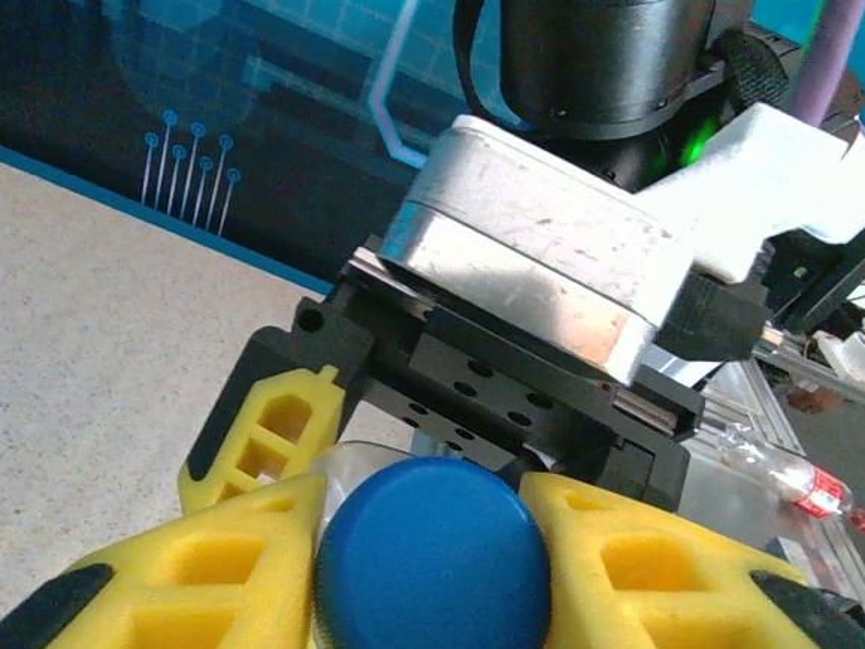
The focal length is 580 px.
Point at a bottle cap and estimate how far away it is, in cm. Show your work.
Location: (433, 563)
Edges: (317, 555), (547, 555)
Size in pixels = 547 - 317 = 230 px
Actual size ~ 2.8 cm
Depth = focal length * actual size / size in pixels = 580 * 2.8 / 230 = 7.1 cm
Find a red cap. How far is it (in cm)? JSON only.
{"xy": [864, 519], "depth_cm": 61.4}
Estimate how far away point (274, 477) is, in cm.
13.6
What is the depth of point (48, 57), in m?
0.687
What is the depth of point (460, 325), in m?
0.136
